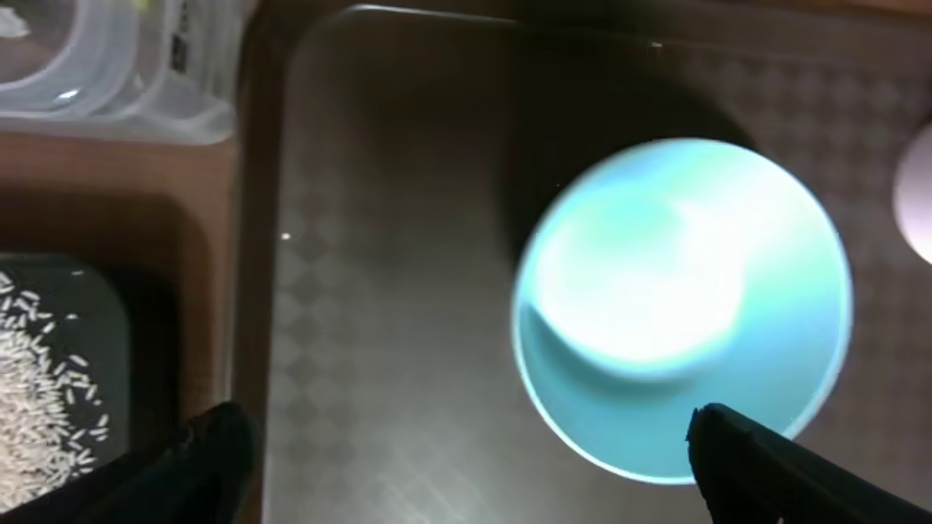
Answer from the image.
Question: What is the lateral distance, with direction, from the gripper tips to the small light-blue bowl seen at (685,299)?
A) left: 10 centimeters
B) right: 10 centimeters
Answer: B)

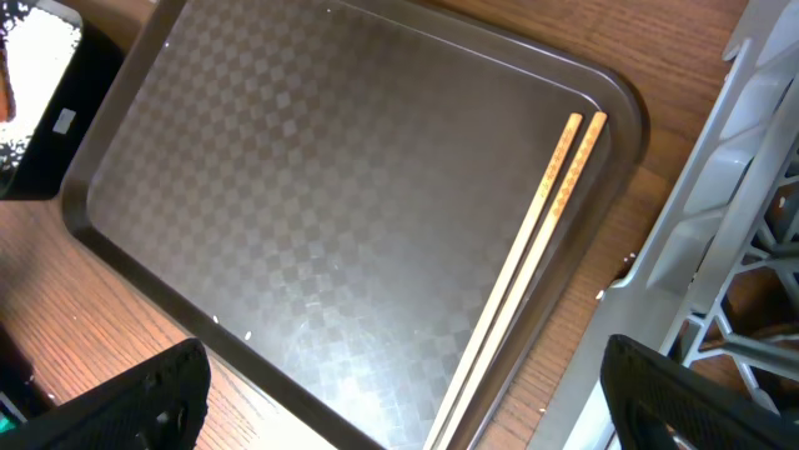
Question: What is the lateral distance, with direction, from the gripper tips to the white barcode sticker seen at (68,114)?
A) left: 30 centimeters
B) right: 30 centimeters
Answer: A)

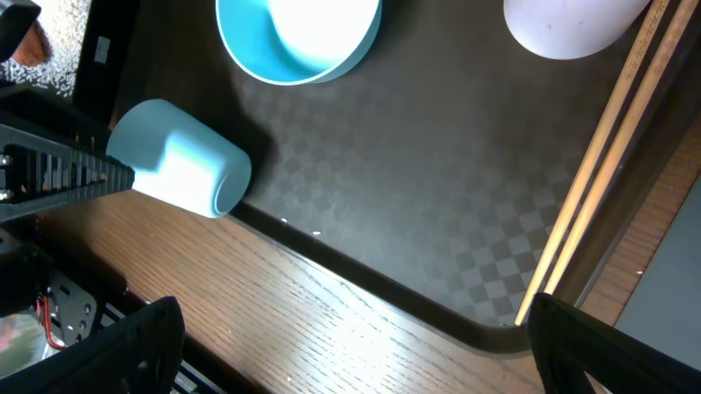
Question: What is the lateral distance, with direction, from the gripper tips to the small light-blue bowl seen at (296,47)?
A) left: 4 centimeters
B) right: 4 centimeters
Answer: A)

